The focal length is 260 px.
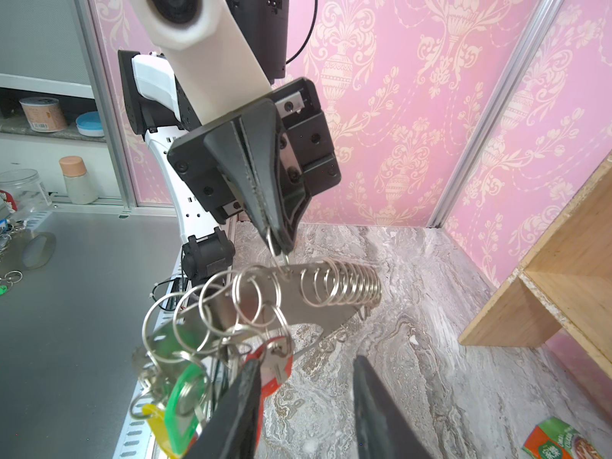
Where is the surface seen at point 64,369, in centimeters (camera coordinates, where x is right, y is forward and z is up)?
(-38.2, 40.9, -20.7)

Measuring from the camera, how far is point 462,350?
0.56 meters

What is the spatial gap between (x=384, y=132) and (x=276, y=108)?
69.1 centimetres

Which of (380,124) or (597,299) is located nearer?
(597,299)

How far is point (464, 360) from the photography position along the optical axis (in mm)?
538

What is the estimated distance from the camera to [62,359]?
418 mm

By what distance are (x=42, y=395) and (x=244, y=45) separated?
0.53 m

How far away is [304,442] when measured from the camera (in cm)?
39.2

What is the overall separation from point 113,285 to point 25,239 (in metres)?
0.26

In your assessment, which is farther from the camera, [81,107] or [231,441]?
[81,107]

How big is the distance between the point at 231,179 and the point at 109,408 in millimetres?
447

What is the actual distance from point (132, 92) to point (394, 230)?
764 millimetres

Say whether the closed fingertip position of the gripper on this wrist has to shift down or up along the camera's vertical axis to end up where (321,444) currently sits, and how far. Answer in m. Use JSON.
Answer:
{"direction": "down", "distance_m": 0.254}

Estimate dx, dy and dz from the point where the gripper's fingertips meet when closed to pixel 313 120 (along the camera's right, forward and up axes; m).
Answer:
(0.006, 0.071, 0.115)

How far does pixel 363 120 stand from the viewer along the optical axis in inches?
28.54

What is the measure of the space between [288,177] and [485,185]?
2.800ft

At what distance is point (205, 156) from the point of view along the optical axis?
6.13 inches

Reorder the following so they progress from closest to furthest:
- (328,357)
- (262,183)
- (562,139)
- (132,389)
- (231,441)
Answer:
1. (231,441)
2. (262,183)
3. (132,389)
4. (328,357)
5. (562,139)

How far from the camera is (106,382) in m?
0.41

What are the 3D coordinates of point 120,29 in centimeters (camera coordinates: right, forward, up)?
(-39.5, 53.7, 39.8)

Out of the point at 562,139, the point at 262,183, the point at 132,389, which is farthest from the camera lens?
the point at 562,139

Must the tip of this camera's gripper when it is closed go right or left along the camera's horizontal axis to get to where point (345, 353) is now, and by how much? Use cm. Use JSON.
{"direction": "right", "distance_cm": 8.0}

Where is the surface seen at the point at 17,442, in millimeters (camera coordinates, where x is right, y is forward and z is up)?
(-377, 340, -259)

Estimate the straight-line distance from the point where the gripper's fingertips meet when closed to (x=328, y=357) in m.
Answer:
0.44

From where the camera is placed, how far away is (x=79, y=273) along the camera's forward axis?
54.3 cm

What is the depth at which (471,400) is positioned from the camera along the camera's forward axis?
1.573 feet

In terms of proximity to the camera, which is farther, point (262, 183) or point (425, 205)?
point (425, 205)
